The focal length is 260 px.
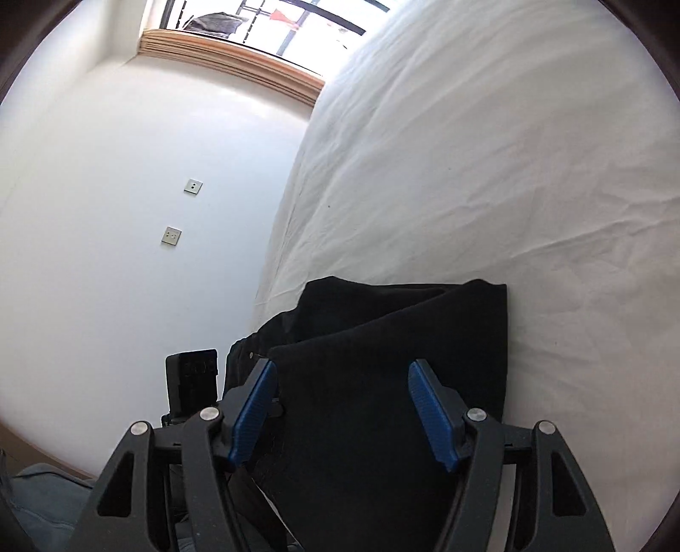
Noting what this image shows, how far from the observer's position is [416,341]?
5.64 inches

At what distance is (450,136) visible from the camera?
0.179 meters

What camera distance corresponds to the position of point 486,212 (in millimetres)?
136

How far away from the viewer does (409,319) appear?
14.9cm

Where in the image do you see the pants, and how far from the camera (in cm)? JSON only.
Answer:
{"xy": [383, 340], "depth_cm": 16.0}

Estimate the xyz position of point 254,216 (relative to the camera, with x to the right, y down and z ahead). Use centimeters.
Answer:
(-47.8, -41.4, 132.7)

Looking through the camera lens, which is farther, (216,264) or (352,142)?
(216,264)

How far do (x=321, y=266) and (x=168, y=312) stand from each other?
104.0cm

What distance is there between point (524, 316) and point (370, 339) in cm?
9.6

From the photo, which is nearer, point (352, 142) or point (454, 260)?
point (454, 260)

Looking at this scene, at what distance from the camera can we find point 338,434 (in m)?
0.172

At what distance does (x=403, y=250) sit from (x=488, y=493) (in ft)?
0.575

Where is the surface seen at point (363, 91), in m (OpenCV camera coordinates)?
(0.046, -0.426, 0.430)

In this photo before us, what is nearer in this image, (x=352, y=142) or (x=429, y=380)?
(x=429, y=380)

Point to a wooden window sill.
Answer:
[238, 64]

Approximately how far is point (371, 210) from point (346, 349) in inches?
5.82

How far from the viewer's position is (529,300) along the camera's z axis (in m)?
0.102

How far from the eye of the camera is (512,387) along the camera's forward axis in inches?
3.80

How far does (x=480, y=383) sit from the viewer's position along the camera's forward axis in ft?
0.354
